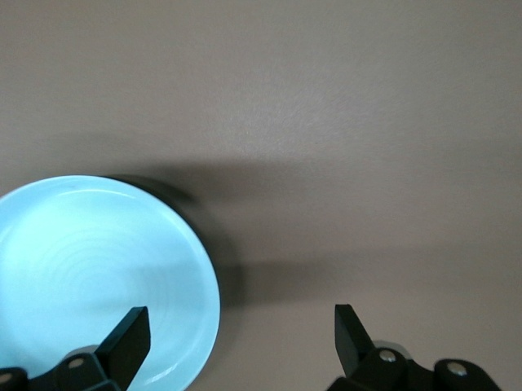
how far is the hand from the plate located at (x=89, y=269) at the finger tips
133 millimeters
